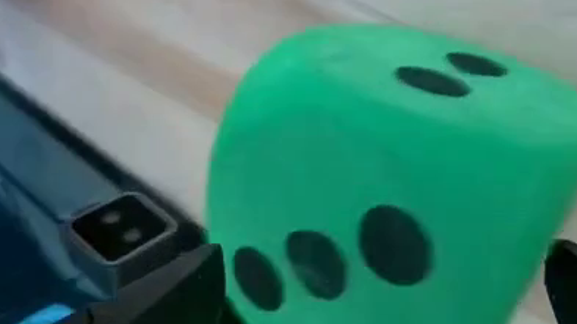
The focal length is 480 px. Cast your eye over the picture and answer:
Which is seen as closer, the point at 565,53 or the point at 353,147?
the point at 353,147

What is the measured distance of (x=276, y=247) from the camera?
0.112m

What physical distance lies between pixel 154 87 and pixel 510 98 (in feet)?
0.656

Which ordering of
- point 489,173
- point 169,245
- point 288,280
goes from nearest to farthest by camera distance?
point 489,173, point 288,280, point 169,245

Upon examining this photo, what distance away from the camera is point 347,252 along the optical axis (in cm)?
9.8

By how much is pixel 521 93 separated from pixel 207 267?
0.264 feet

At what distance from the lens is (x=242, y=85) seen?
0.112 meters

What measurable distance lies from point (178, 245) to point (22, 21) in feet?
0.610

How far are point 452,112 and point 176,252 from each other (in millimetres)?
205

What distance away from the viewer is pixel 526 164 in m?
0.080

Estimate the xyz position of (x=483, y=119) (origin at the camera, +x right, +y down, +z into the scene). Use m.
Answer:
(0.038, -0.008, 0.089)

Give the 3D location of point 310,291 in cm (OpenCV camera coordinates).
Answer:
(0.5, 3.0, 10.9)

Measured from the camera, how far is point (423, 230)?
0.281ft

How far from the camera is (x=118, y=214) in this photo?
27.1cm

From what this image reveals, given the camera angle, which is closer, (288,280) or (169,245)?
(288,280)

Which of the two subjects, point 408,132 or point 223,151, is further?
point 223,151

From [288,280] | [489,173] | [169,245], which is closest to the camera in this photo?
[489,173]

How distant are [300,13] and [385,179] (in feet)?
0.376

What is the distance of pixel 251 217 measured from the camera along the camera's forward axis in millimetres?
114

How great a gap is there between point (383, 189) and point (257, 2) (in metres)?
0.132

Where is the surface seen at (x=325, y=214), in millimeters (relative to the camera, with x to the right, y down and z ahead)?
(8, 11, 99)

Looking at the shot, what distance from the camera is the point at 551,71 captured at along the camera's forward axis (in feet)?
0.433

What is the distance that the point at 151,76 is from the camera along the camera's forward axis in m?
0.261
